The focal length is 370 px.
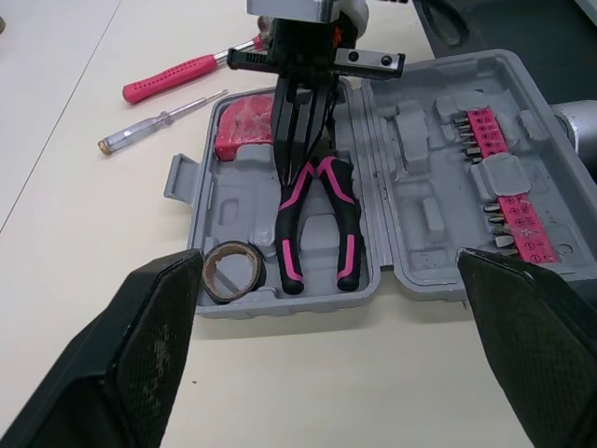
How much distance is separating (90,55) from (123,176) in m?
0.24

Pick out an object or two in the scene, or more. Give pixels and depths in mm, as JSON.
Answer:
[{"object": "red tape measure", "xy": [244, 135], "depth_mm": 283}, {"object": "pink bit strip", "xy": [509, 201], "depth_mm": 215}]

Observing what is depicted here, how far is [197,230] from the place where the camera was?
24.7 centimetres

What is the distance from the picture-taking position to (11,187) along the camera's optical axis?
1.119ft

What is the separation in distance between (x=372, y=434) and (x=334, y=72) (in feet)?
0.66

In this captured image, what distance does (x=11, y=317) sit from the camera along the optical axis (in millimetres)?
262

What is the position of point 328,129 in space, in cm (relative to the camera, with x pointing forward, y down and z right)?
(28.3, -7.3, 2.1)

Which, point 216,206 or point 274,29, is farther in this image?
point 216,206

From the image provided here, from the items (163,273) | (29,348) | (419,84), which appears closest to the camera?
(163,273)

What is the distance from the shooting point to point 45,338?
24.7 cm

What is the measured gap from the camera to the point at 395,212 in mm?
221

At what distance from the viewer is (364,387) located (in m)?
0.19

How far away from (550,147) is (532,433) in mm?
215

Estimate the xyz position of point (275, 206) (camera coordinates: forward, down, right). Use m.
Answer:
(0.247, -0.011, -0.018)

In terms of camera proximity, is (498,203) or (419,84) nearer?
(498,203)

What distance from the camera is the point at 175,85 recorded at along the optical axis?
37.6 cm

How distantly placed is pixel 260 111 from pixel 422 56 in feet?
0.53

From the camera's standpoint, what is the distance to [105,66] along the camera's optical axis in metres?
0.43
